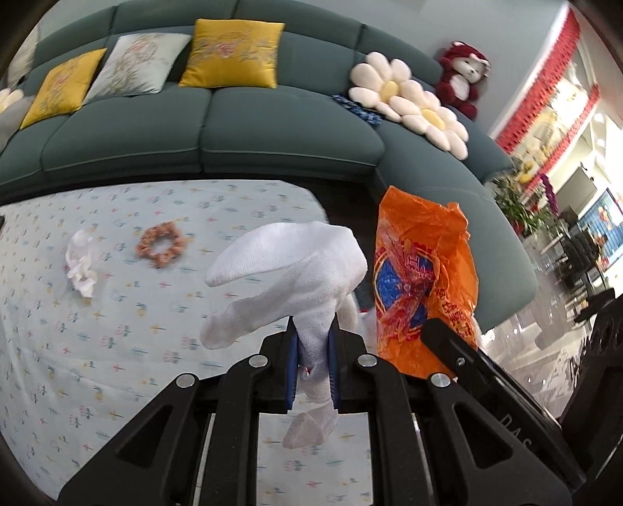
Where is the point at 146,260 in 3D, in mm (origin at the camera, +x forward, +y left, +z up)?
(292, 242, -11)

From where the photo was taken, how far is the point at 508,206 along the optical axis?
130.9 cm

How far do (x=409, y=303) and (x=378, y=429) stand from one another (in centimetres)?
10.9

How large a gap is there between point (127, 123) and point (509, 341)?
7.420 feet

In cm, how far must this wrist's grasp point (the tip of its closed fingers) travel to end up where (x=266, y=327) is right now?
18.7

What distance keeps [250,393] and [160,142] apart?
2.652 feet

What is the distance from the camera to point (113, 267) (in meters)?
0.265

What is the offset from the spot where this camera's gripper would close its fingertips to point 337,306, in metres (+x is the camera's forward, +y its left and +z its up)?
(-0.028, -0.011, 0.011)

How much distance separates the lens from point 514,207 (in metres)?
1.304

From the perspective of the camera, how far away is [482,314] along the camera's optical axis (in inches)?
21.22

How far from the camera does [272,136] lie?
719mm

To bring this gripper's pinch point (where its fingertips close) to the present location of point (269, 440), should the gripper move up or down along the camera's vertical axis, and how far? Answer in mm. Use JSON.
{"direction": "down", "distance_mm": 183}

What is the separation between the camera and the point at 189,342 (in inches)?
9.98

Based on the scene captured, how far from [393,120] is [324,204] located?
0.586m

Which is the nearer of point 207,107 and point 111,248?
point 111,248

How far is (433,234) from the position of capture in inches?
6.25

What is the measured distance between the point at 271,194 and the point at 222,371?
1.045 feet

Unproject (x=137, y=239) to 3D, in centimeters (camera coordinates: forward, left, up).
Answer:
(30.3, 27.3, 2.2)

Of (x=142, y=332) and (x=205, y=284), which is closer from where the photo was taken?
(x=142, y=332)

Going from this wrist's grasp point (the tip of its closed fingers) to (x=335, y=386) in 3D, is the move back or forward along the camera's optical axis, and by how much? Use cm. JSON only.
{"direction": "back", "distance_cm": 6.2}

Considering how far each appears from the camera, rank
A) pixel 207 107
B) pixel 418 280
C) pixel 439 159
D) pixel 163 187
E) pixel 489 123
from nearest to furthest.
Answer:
pixel 418 280, pixel 163 187, pixel 207 107, pixel 439 159, pixel 489 123

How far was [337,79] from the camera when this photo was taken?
103.2 cm

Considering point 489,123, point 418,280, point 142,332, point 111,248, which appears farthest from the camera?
point 489,123

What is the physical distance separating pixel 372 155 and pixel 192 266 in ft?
2.640

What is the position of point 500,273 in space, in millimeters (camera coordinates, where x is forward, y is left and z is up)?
(624, -635, -68)

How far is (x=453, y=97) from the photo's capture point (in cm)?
119.7

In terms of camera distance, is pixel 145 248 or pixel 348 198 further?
pixel 348 198
